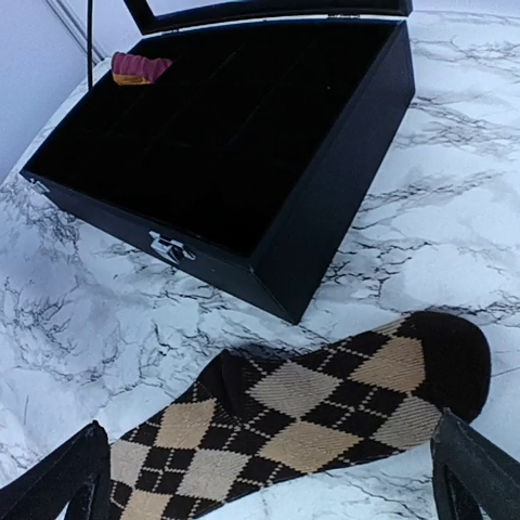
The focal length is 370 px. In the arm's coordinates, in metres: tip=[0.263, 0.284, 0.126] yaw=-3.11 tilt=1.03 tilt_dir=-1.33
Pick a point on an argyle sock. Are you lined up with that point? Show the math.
Argyle sock: pixel (274, 477)
Going straight down, the gripper lands at: (335, 451)
Error right in the image ~ -0.036 m
Error up in the image ~ -0.014 m
Image right, in the arm's axes = (cos(yaw), sin(yaw)) = (cos(-3.11), sin(-3.11)) = (-1.000, -0.032)
Image up, in the arm's axes = (-sin(yaw), cos(yaw)) = (0.032, -1.000)
Move = error right * image right + error up * image up = -0.036 * (-1.000, -0.032) + (-0.014) * (0.032, -1.000) = (0.036, 0.015) m
Goal = tip + move = (0.263, 0.284) + (0.036, 0.015) = (0.299, 0.299) m
Distance to move = sqrt(0.036**2 + 0.015**2) = 0.039 m
Lined up (within 0.02 m)? 0.039 >= 0.02, so no
